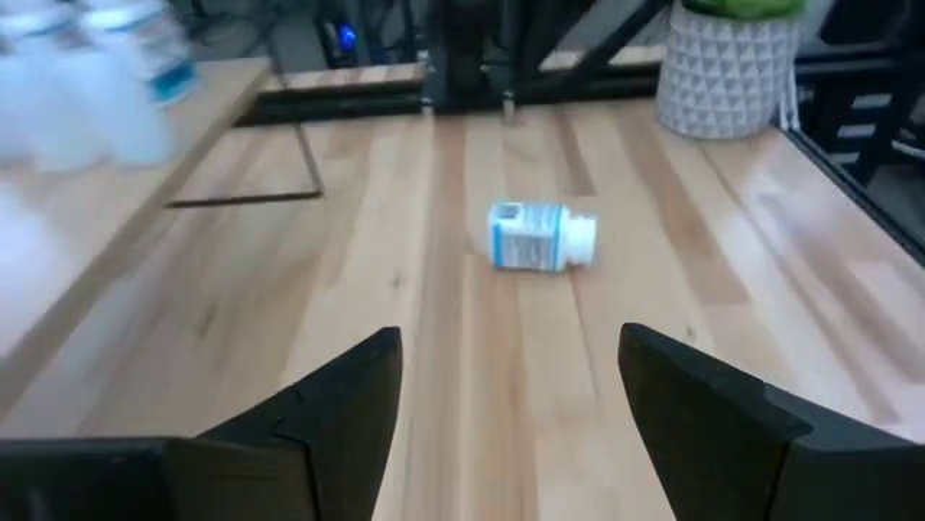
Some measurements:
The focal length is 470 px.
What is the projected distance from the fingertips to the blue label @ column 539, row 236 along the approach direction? The blue label @ column 539, row 236: 25.5 cm.
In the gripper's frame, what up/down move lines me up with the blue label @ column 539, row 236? It's 4.9 cm down.
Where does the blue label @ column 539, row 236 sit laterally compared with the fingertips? About 4.6 cm right.
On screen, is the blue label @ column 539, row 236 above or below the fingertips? In the photo, the blue label @ column 539, row 236 is above the fingertips.
